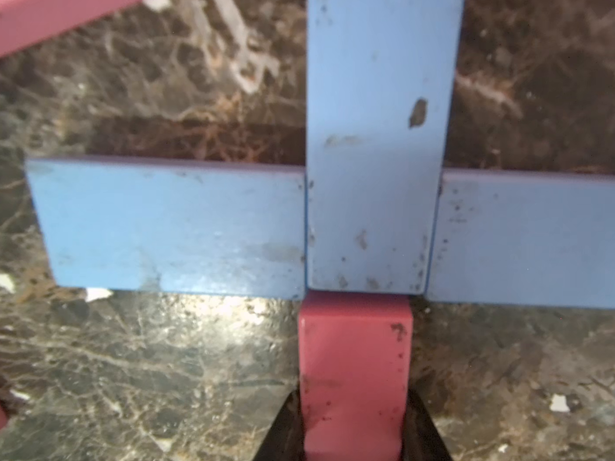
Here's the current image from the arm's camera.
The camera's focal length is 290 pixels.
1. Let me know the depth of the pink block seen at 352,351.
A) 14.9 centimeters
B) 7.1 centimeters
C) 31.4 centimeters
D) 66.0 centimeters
B
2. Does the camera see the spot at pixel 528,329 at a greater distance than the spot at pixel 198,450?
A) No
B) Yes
A
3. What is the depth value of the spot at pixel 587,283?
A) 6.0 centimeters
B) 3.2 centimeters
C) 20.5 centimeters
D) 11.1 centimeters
A
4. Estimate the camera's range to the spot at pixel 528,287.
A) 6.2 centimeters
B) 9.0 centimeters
A
